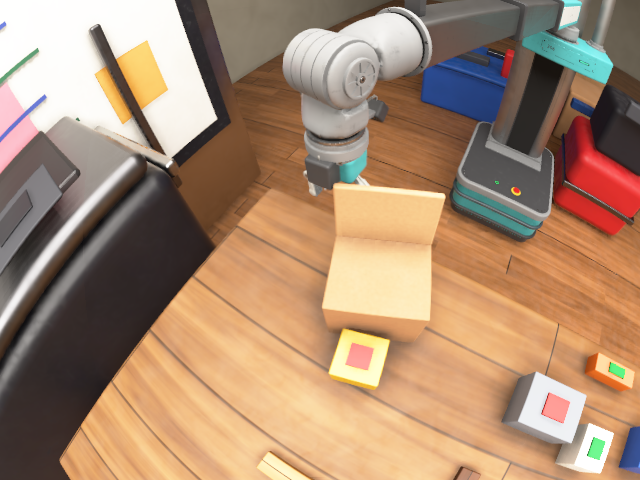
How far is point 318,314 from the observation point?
42.4cm

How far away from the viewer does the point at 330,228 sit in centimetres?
50.5

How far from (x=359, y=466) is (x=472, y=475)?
14.7cm

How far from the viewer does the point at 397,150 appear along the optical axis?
1735 mm

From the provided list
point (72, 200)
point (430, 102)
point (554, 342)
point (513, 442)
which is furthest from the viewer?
point (430, 102)

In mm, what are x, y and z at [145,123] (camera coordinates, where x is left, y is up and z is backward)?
(620, 414, -895)

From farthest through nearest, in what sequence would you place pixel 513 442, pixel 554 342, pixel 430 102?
pixel 430 102, pixel 554 342, pixel 513 442

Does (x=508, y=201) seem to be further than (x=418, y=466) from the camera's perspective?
Yes

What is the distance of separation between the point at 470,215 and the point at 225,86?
1307 mm

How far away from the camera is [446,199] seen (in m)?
1.49

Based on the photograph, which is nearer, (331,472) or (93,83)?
(331,472)

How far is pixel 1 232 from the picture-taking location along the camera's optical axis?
1.089 ft

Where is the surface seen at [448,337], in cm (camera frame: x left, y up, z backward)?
(-18.0, -13.7, -38.2)

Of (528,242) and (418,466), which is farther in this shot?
(528,242)

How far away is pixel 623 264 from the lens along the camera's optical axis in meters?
1.12

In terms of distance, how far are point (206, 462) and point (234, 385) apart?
0.406 ft

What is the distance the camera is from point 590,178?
1099mm

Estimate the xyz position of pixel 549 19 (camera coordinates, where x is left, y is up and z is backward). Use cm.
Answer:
(-53.6, 51.5, -42.3)

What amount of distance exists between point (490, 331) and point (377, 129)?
1.73 meters

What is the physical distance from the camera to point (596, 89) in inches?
56.63

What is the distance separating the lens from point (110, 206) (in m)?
0.41

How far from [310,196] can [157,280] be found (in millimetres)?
1130

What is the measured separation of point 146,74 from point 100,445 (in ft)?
3.54
